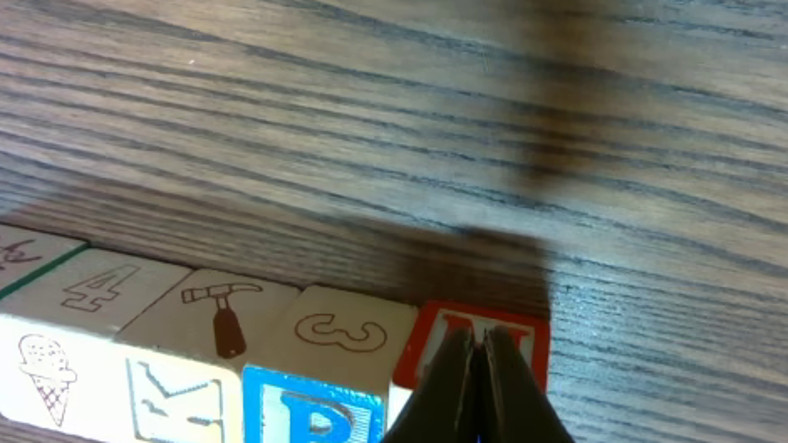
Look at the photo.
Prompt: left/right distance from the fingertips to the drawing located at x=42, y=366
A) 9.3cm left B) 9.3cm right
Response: A

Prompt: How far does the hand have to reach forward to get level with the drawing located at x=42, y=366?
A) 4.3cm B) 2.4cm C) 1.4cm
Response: C

